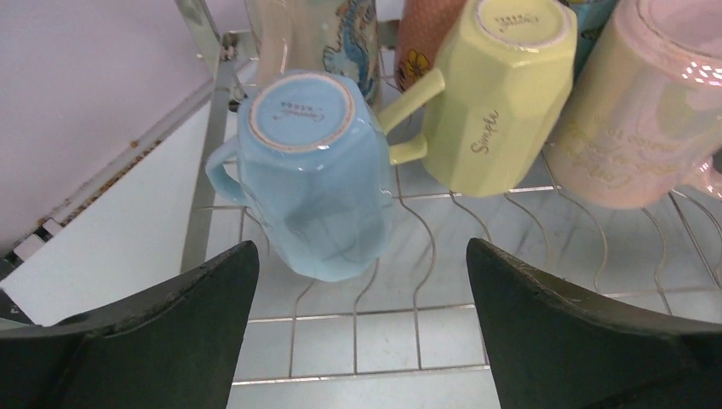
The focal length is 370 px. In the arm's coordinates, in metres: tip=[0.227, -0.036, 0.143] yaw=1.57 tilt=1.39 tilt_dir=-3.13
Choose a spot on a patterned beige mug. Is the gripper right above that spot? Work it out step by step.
Patterned beige mug: pixel (315, 37)
Going straight down, the gripper lands at: (364, 306)
Gap right in the picture ≈ -0.026 m
Gap up in the picture ≈ 0.130 m
Picture right, in the arm's axes = (cos(yaw), sin(yaw)) = (cos(1.57), sin(1.57)) = (0.001, 1.000)
Picture up, in the arm's axes = (-sin(yaw), cos(yaw)) = (-1.000, 0.001)
Move = gap right * picture right + gap up * picture up = -0.026 * (0.001, 1.000) + 0.130 * (-1.000, 0.001) = (-0.130, -0.026) m
New position = tip + move = (0.227, -0.036) + (-0.130, -0.026) = (0.097, -0.062) m
Length of the move = sqrt((-0.130)^2 + (-0.026)^2) = 0.133 m
Lined up (within 0.02 m)? 0.133 >= 0.02, so no
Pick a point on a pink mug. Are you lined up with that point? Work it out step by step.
Pink mug: pixel (630, 129)
Going straight down, the gripper lands at: (364, 306)
Gap right in the picture ≈ 0.148 m
Gap up in the picture ≈ 0.076 m
Picture right, in the arm's axes = (cos(yaw), sin(yaw)) = (cos(1.57), sin(1.57)) = (0.001, 1.000)
Picture up, in the arm's axes = (-sin(yaw), cos(yaw)) = (-1.000, 0.001)
Move = gap right * picture right + gap up * picture up = 0.148 * (0.001, 1.000) + 0.076 * (-1.000, 0.001) = (-0.076, 0.148) m
New position = tip + move = (0.227, -0.036) + (-0.076, 0.148) = (0.151, 0.112) m
Length of the move = sqrt((-0.076)^2 + 0.148^2) = 0.166 m
Lined up (within 0.02 m)? 0.166 >= 0.02, so no
